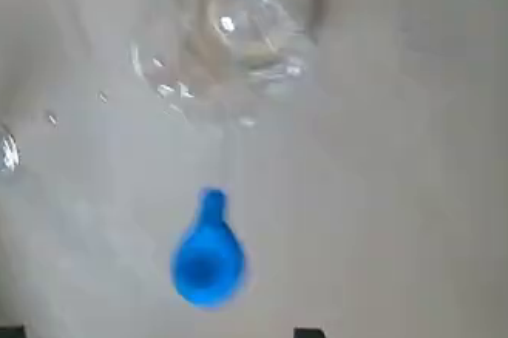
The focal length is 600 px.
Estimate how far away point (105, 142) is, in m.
0.488
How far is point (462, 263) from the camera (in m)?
0.443
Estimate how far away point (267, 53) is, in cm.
42.3
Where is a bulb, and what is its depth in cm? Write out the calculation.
Position in the image: (209, 258)
Edge pixels: (175, 248), (243, 248)
Size in the image = 243 - 175 = 68 px
True size ~ 2.8 cm
Depth = focal length * true size / size in the image = 600 * 2.8 / 68 = 24.7 cm
